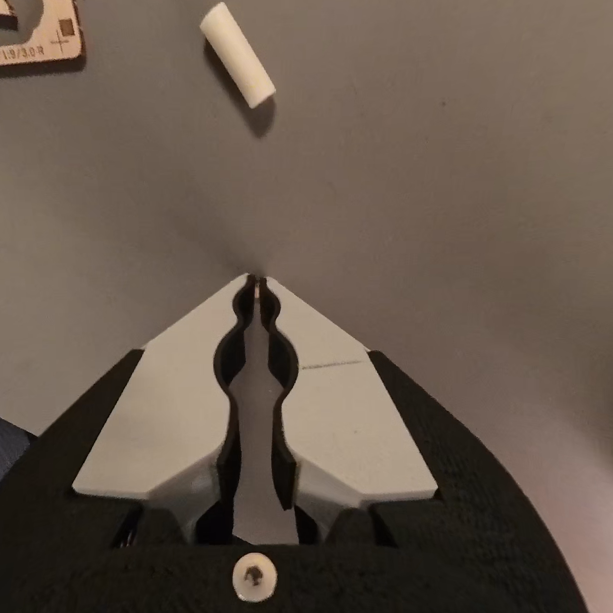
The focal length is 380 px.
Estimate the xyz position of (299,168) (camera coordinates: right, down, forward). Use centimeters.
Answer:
(-0.4, -4.9, 13.5)

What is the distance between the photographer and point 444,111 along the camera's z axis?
12.9 cm

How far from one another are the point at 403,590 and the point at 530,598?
0.061ft

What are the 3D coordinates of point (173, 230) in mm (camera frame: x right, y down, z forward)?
(-53, -30, 144)

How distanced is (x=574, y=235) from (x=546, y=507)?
143 mm

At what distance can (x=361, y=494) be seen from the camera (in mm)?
65

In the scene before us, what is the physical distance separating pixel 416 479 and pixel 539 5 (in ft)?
0.436

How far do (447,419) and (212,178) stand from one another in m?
0.109

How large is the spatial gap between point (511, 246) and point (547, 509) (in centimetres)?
14.7

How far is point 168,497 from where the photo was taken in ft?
0.203

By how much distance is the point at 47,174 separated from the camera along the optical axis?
0.438 ft

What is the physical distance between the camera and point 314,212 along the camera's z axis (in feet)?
0.467

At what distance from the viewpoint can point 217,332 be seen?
10.0cm

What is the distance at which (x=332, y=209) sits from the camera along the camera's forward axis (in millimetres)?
142

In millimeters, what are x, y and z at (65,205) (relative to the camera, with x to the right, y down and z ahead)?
(-95, -40, 138)

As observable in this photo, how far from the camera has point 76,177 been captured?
13.4 centimetres

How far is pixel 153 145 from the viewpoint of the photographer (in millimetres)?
131

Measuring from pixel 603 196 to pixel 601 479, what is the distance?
13.7 centimetres
